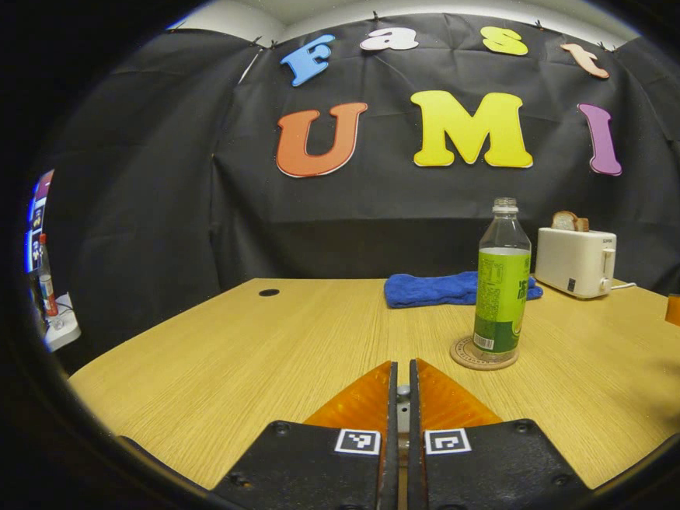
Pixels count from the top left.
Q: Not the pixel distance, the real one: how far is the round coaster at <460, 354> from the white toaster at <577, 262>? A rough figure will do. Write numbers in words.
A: three hundred fifty-seven millimetres
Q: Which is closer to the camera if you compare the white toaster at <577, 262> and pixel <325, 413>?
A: pixel <325, 413>
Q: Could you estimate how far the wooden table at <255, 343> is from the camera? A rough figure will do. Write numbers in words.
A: three hundred fifty millimetres
